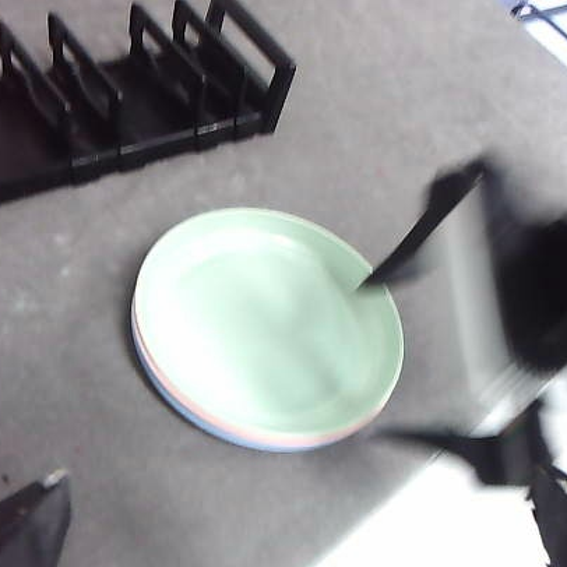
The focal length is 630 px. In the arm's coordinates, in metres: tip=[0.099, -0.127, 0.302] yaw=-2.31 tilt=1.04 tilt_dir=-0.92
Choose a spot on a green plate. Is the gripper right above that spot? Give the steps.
Green plate: at (259, 334)
Spot straight below the gripper: below the image
Error right in the image ~ 0.045 m
Error up in the image ~ 0.244 m
Image right, in the arm's axes = (cos(yaw), sin(yaw)) = (cos(-2.31), sin(-2.31)) = (-0.674, -0.739)
Image up, in the arm's axes = (-sin(yaw), cos(yaw)) = (0.739, -0.674)
Move = error right * image right + error up * image up = 0.045 * (-0.674, -0.739) + 0.244 * (0.739, -0.674) = (0.150, -0.198) m
Goal = tip + move = (0.099, -0.127) + (0.150, -0.198) = (0.249, -0.325) m
Length of the move = sqrt(0.150**2 + (-0.198)**2) = 0.248 m
Lined up (within 0.02 m)? 0.248 >= 0.02, so no
